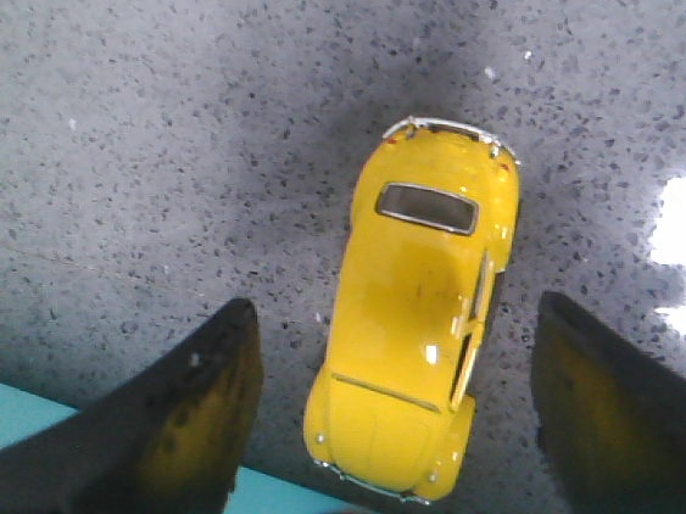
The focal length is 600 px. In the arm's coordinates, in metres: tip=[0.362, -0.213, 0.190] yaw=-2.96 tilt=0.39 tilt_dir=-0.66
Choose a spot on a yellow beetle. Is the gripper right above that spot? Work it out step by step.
Yellow beetle: pixel (436, 191)
Spot straight below the gripper: (418, 327)
Error right in the picture ≈ 0.003 m
Error up in the picture ≈ 0.032 m
Picture right, in the arm's axes = (cos(yaw), sin(yaw)) = (cos(-2.96), sin(-2.96)) = (-0.984, -0.181)
Picture up, in the arm's axes = (-sin(yaw), cos(yaw)) = (0.181, -0.984)
Move = error right × picture right + error up × picture up = 0.003 × (-0.984, -0.181) + 0.032 × (0.181, -0.984) = (0.003, -0.032) m
Goal = tip + move = (0.362, -0.213) + (0.003, -0.032) = (0.365, -0.245) m
Length of the move = √(0.003² + (-0.032)²) = 0.032 m
Lined up (within 0.02 m)? 0.032 ≥ 0.02, so no
